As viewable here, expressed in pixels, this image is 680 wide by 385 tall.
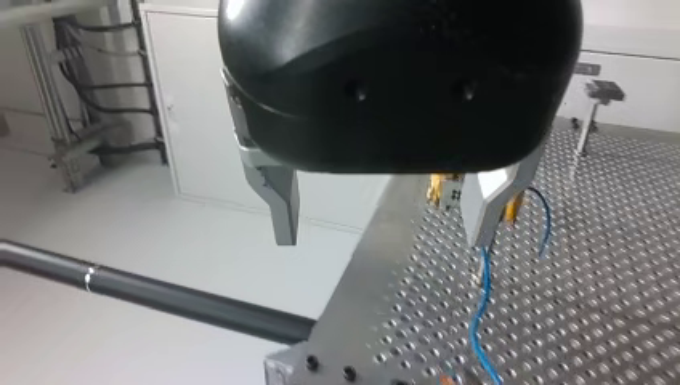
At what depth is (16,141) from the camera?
240.4 cm

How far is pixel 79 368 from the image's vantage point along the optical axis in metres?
1.253

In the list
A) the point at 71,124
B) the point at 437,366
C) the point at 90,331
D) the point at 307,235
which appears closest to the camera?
the point at 437,366

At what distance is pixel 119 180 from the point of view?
2077 mm

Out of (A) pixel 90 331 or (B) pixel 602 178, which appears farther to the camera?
(A) pixel 90 331

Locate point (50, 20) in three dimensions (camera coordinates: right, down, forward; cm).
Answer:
(-107.7, -67.3, 179.3)

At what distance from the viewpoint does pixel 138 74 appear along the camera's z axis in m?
1.985

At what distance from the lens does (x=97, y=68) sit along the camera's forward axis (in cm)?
200.9

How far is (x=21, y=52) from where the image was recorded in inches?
85.68

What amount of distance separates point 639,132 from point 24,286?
1.673m

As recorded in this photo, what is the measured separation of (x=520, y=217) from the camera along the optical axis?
1.934ft

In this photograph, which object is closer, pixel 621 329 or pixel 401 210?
pixel 621 329

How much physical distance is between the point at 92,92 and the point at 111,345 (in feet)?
3.841

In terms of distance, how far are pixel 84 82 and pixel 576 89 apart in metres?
1.804

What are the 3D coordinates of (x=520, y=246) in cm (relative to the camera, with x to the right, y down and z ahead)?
(19.3, 4.7, 53.6)

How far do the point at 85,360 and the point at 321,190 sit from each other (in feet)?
2.892

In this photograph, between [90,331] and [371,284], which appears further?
[90,331]

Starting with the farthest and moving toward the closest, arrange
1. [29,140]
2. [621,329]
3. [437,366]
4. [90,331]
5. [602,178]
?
[29,140], [90,331], [602,178], [621,329], [437,366]

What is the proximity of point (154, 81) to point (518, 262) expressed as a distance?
1.561m

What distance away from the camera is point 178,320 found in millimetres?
1396

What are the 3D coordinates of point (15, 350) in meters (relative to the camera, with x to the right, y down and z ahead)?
(-0.872, 0.391, 1.294)

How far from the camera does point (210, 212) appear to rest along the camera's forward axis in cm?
188.1

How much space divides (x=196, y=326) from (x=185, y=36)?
92.3 cm
